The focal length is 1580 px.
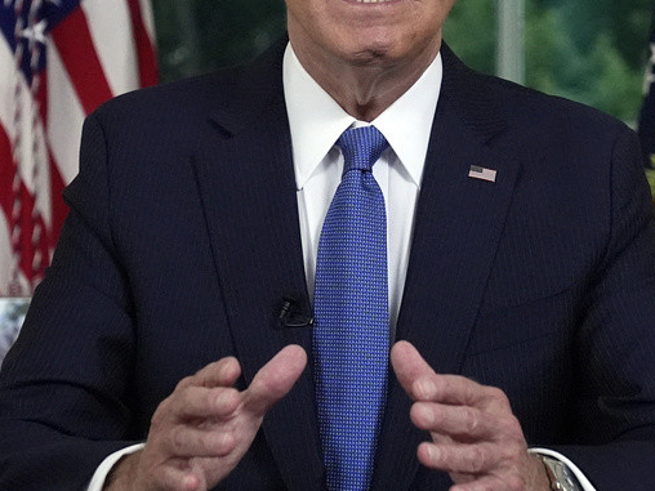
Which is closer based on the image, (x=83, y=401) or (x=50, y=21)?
(x=83, y=401)

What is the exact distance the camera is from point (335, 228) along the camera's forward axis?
1.78m

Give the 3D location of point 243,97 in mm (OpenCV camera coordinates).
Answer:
(-105, -185, 1968)

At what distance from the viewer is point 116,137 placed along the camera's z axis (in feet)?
6.29

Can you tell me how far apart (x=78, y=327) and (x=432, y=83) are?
54 cm

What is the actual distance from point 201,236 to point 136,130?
0.60 feet

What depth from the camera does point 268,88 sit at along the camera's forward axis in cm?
196

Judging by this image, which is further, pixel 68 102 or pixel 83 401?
pixel 68 102

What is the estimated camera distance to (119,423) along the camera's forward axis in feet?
5.91

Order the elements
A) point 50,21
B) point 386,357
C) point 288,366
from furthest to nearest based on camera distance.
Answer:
point 50,21 > point 386,357 > point 288,366

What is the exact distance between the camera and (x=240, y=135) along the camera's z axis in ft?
6.22

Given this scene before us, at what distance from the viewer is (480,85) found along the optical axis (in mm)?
1998

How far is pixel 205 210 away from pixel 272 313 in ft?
0.54

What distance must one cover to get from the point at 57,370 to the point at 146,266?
0.16 meters

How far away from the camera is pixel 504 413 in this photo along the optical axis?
1384 millimetres

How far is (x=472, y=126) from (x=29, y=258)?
1.62 m

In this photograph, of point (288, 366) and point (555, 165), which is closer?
point (288, 366)

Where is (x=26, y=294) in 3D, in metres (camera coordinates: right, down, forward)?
(-0.60, 0.10, 3.20)

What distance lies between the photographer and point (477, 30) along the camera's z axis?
3743 mm

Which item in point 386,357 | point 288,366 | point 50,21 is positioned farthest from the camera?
point 50,21

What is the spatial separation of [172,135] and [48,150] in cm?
160

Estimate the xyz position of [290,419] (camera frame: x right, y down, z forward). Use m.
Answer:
(-0.04, 0.18, 1.68)

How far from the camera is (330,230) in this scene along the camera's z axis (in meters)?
1.78
